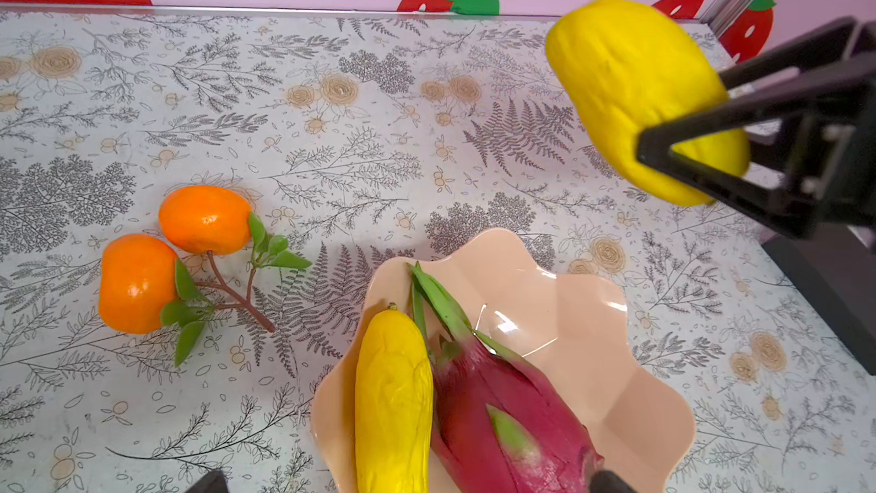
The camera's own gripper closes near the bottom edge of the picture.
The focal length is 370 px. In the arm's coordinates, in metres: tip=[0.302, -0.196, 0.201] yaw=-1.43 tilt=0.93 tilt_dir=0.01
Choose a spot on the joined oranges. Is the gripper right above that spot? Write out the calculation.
Joined oranges: pixel (168, 257)
Going straight down, the gripper lands at: (373, 480)
Gap right in the image ≈ -0.141 m
Gap up in the image ≈ 0.126 m
Image right, in the arm's axes = (cos(yaw), sin(yaw)) = (cos(-1.43), sin(-1.43)) = (0.140, -0.990)
Image up, in the arm's axes = (-sin(yaw), cos(yaw)) = (0.990, 0.140)
Move = gap right × image right + gap up × image up = -0.141 × (0.140, -0.990) + 0.126 × (0.990, 0.140) = (0.105, 0.157) m
Target = tip + move = (0.302, -0.196) + (0.105, 0.157) = (0.407, -0.039) m
Length of the move = √(0.105² + 0.157²) = 0.189 m
Lined up (within 0.02 m)? 0.189 ≥ 0.02, so no
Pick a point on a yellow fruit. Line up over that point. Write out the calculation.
Yellow fruit: pixel (393, 424)
Going straight down, the gripper lands at: (373, 480)
Gap right in the image ≈ 0.010 m
Gap up in the image ≈ 0.025 m
Image right, in the arm's axes = (cos(yaw), sin(yaw)) = (cos(-1.43), sin(-1.43)) = (0.140, -0.990)
Image up, in the arm's axes = (-sin(yaw), cos(yaw)) = (0.990, 0.140)
Move = gap right × image right + gap up × image up = 0.010 × (0.140, -0.990) + 0.025 × (0.990, 0.140) = (0.026, -0.006) m
Target = tip + move = (0.302, -0.196) + (0.026, -0.006) = (0.328, -0.202) m
Length of the move = √(0.026² + (-0.006)²) = 0.027 m
Lined up already (within 0.02 m)? 0.027 ≥ 0.02, so no
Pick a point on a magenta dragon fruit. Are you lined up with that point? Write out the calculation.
Magenta dragon fruit: pixel (506, 437)
Going straight down, the gripper lands at: (373, 480)
Gap right in the image ≈ 0.071 m
Gap up in the image ≈ 0.019 m
Image right, in the arm's axes = (cos(yaw), sin(yaw)) = (cos(-1.43), sin(-1.43)) = (0.140, -0.990)
Image up, in the arm's axes = (-sin(yaw), cos(yaw)) = (0.990, 0.140)
Move = gap right × image right + gap up × image up = 0.071 × (0.140, -0.990) + 0.019 × (0.990, 0.140) = (0.029, -0.068) m
Target = tip + move = (0.302, -0.196) + (0.029, -0.068) = (0.331, -0.264) m
Length of the move = √(0.029² + (-0.068)²) = 0.074 m
Lined up (within 0.02 m)? 0.074 ≥ 0.02, so no
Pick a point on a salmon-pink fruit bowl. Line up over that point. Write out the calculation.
Salmon-pink fruit bowl: pixel (615, 391)
Going straight down, the gripper lands at: (373, 480)
Gap right in the image ≈ 0.183 m
Gap up in the image ≈ 0.053 m
Image right, in the arm's axes = (cos(yaw), sin(yaw)) = (cos(-1.43), sin(-1.43)) = (0.140, -0.990)
Image up, in the arm's axes = (-sin(yaw), cos(yaw)) = (0.990, 0.140)
Move = gap right × image right + gap up × image up = 0.183 × (0.140, -0.990) + 0.053 × (0.990, 0.140) = (0.078, -0.174) m
Target = tip + move = (0.302, -0.196) + (0.078, -0.174) = (0.380, -0.370) m
Length of the move = √(0.078² + (-0.174)²) = 0.191 m
Lined up already (within 0.02 m)? 0.191 ≥ 0.02, so no
